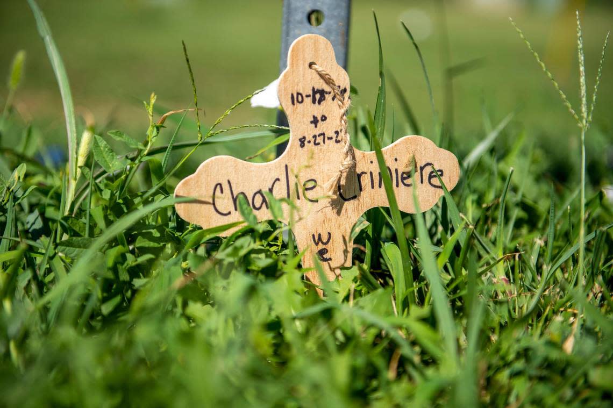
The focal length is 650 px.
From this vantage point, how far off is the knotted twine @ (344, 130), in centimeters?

28.2

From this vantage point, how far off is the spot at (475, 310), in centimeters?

23.6

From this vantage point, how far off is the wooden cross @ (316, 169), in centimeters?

28.5

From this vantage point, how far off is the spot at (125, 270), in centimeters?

26.2

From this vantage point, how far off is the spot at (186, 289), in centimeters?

24.7

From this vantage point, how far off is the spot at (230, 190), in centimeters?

27.1

